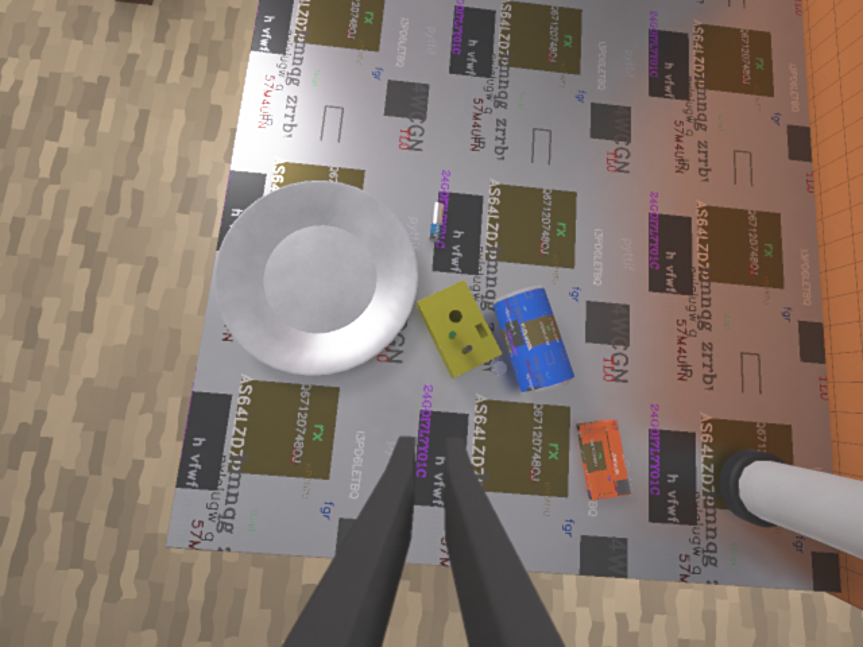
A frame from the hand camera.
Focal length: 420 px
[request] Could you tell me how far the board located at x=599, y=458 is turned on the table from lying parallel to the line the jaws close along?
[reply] 81 degrees.
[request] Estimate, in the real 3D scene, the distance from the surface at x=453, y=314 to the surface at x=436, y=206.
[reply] 0.15 metres.
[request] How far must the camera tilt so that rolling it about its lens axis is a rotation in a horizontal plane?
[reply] 9 degrees.
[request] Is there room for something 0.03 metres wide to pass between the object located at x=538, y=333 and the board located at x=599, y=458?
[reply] Yes.
